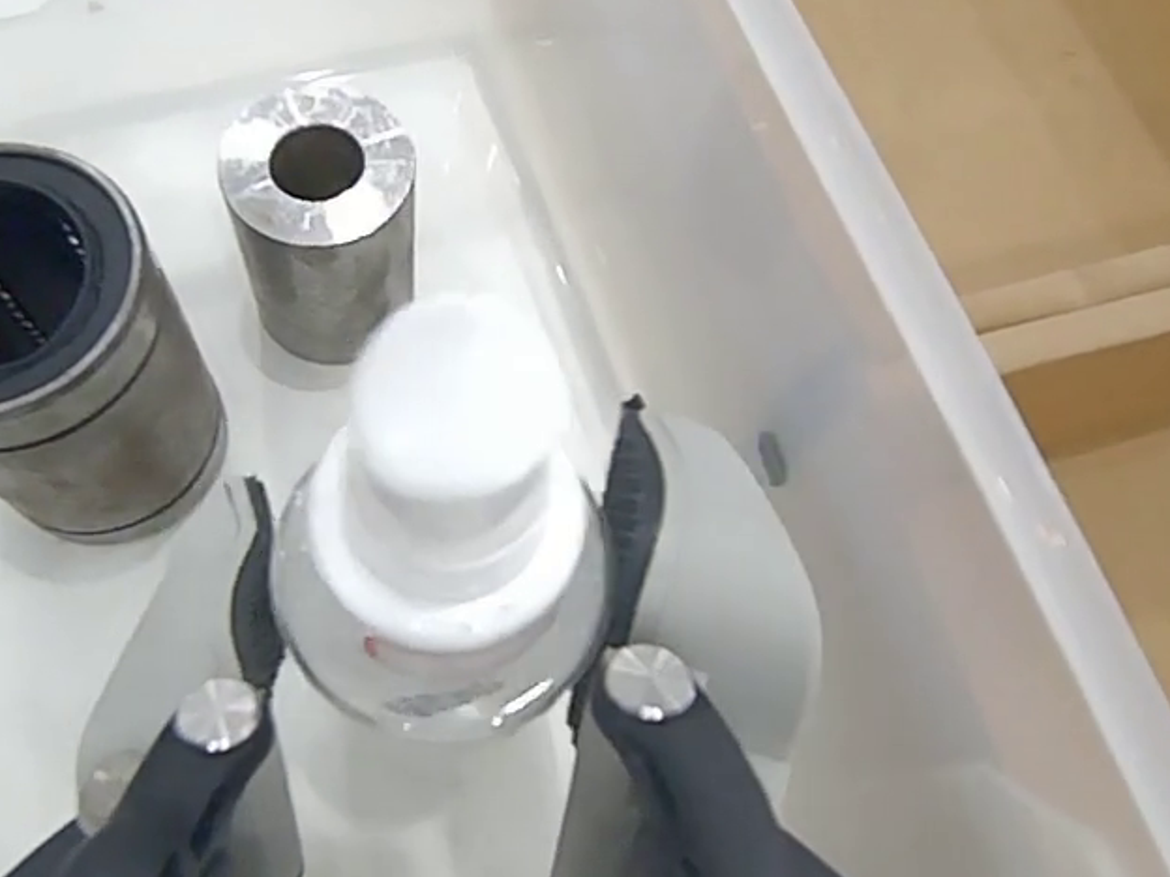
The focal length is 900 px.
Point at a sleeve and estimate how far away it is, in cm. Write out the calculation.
Location: (325, 238)
Edges: (241, 247), (413, 195)
Size in pixels = sqrt((413 - 241)**2 + (247 - 195)**2) = 180 px
Actual size ~ 3.4 cm
Depth = focal length * actual size / size in pixels = 900 * 3.4 / 180 = 17.0 cm
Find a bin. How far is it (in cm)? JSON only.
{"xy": [762, 40], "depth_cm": 12.8}
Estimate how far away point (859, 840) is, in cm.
15.7
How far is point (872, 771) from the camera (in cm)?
14.7
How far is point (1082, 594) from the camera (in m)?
0.101
